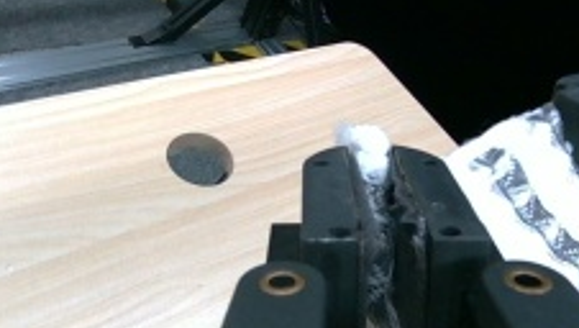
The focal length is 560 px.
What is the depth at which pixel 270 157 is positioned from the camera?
43.6 centimetres

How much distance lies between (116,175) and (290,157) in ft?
0.441

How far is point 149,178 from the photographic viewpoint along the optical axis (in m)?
0.384

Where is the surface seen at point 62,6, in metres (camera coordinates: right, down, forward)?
(-0.551, -0.385, 1.384)

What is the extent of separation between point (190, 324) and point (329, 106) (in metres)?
0.242

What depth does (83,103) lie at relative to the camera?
405 millimetres

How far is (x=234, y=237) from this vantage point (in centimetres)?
37.8

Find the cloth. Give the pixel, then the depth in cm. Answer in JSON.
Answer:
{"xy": [564, 219], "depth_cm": 16.2}

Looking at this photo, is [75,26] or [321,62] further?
[75,26]

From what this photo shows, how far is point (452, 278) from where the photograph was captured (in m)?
0.074

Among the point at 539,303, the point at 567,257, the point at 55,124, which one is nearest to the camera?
the point at 539,303

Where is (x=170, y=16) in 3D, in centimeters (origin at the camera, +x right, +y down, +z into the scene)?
(-29.1, -36.4, 138.6)

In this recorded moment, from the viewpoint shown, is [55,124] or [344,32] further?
[344,32]

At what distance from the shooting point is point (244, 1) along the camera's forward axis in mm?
1615

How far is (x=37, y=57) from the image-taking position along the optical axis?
4.015 feet

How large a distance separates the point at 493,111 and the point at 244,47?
0.688m

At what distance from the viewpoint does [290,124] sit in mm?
468

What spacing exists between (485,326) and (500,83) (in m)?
1.136
